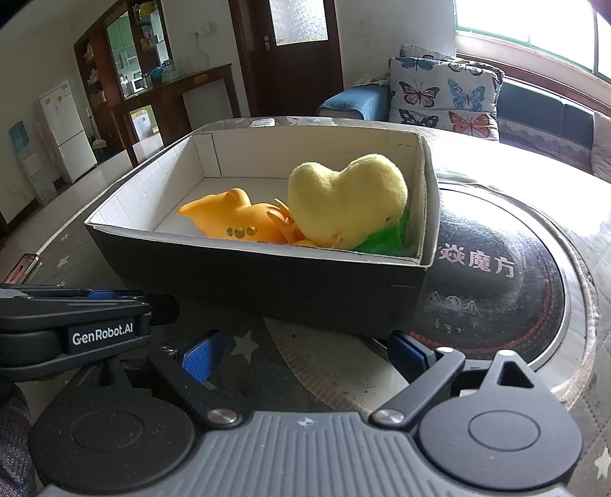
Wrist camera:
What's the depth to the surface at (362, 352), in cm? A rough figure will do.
17cm

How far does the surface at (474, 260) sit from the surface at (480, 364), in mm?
166mm

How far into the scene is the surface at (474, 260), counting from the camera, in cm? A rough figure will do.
21cm

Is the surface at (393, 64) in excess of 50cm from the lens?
Yes

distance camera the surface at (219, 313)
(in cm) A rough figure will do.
20cm

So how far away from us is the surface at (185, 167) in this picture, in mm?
317mm

